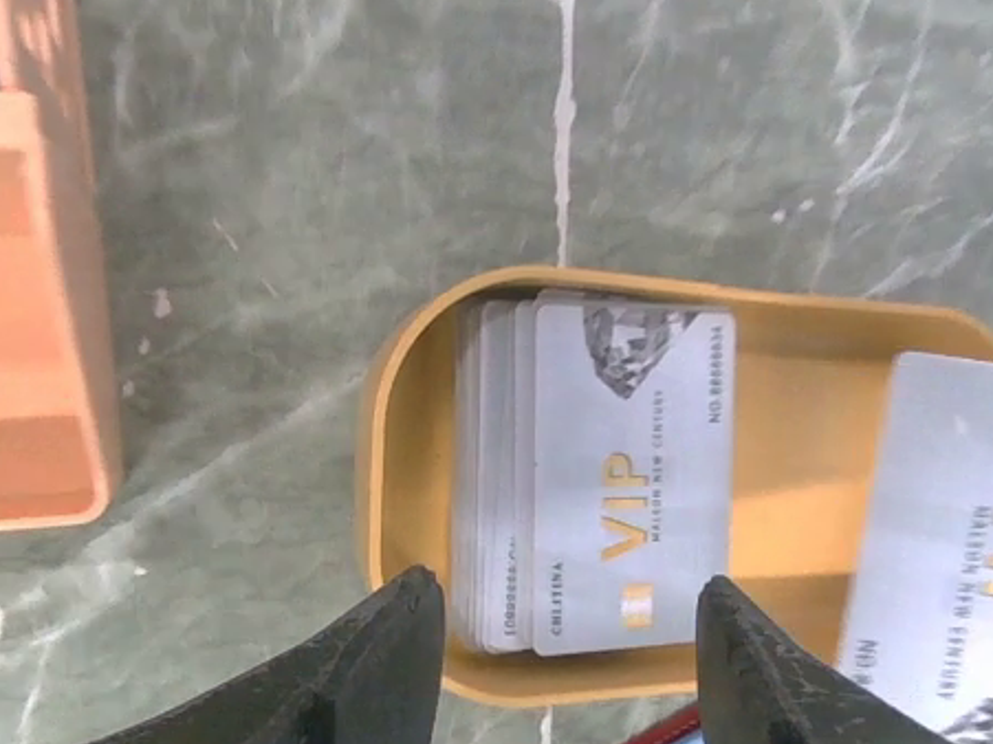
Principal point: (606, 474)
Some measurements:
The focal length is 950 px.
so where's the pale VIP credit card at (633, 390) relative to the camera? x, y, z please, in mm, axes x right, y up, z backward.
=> [6, 21, -237]
